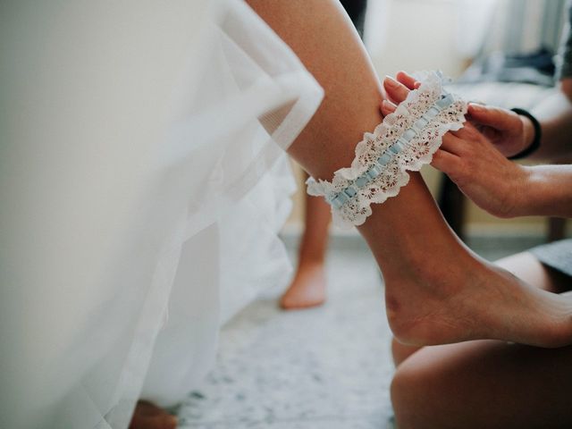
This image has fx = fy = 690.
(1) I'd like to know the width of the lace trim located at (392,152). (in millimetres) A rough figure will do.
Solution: 64 mm
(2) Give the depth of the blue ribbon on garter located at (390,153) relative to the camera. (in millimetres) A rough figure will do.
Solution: 700 mm
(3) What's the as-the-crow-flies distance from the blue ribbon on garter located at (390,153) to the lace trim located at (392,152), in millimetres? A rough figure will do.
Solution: 3 mm
